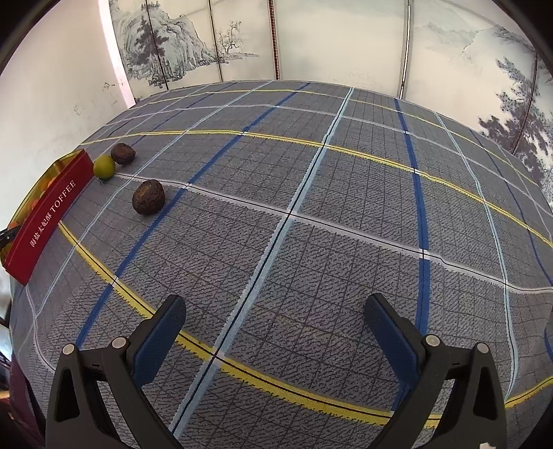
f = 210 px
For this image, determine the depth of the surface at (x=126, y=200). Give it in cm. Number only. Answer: 19.1
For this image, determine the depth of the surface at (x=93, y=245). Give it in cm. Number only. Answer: 15.6
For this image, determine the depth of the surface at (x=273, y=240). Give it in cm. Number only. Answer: 14.5
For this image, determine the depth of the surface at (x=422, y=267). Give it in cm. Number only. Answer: 12.2
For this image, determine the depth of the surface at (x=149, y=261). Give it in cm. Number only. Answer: 14.1
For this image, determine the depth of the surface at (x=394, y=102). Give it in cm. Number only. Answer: 33.6
